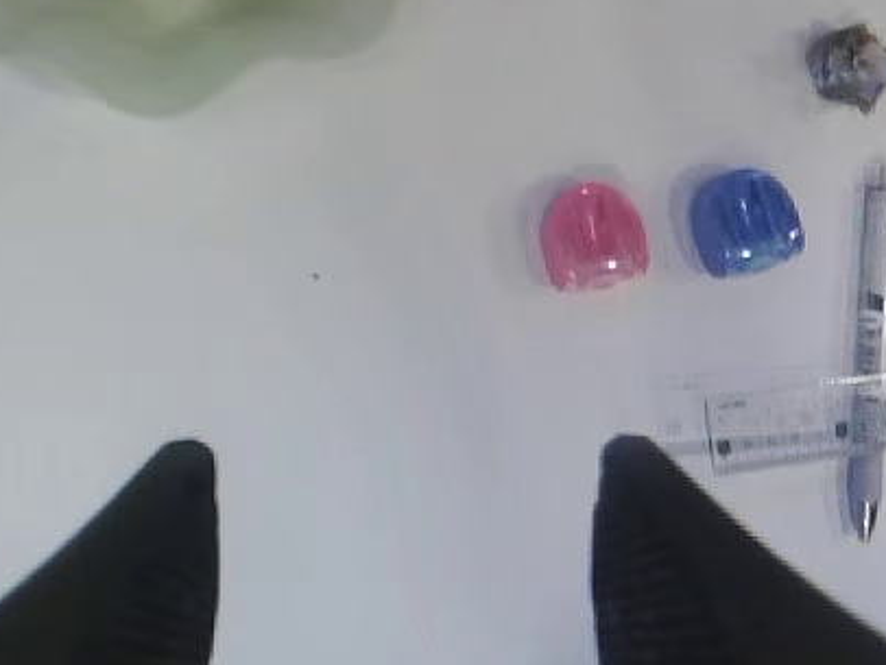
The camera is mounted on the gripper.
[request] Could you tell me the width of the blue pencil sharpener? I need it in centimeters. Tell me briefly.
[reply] About 3.9 centimetres, judging by the image.
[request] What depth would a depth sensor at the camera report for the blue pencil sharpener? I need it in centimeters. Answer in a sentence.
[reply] The camera is 40.3 centimetres from the blue pencil sharpener.
